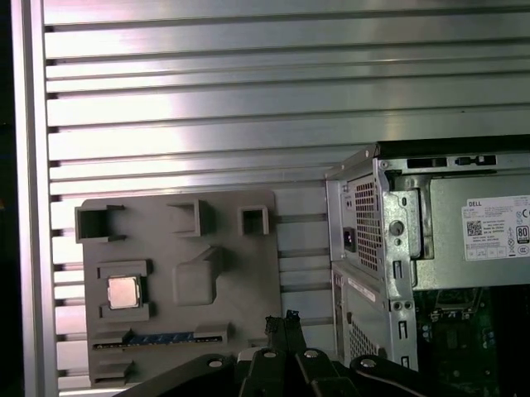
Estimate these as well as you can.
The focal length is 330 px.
The camera depth at the cpu located at [123, 292] is 13.9 inches.
For the cpu located at [123, 292], the width is 1.3 inches.
The camera sees the grey holder block located at [241, 281] at a depth of 14.6 inches.
